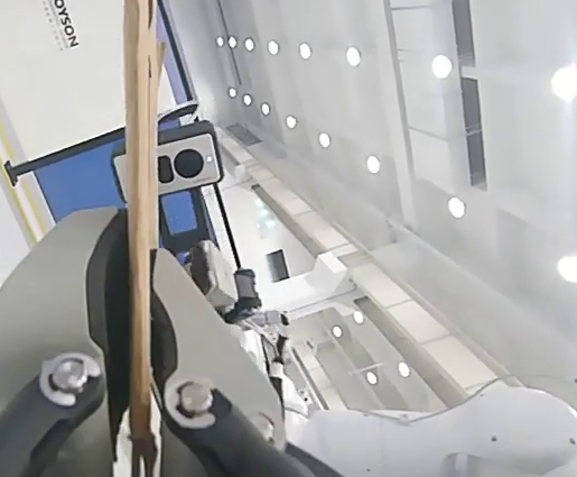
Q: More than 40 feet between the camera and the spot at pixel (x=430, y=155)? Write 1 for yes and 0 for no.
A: 0
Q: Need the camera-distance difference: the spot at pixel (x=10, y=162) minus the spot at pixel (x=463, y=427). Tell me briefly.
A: 7.4 feet farther.
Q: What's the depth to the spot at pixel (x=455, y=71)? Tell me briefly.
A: The camera is 17.4 feet from the spot at pixel (x=455, y=71).
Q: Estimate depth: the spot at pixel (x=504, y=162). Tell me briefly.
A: The spot at pixel (x=504, y=162) sits about 16.7 feet away.
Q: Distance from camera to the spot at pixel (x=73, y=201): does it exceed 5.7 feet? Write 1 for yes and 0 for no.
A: 1
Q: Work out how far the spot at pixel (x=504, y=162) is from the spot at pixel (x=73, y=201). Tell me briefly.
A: Around 12.0 feet, point to point.
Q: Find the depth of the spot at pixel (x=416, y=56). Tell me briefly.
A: Roughly 18.3 feet from the viewpoint.
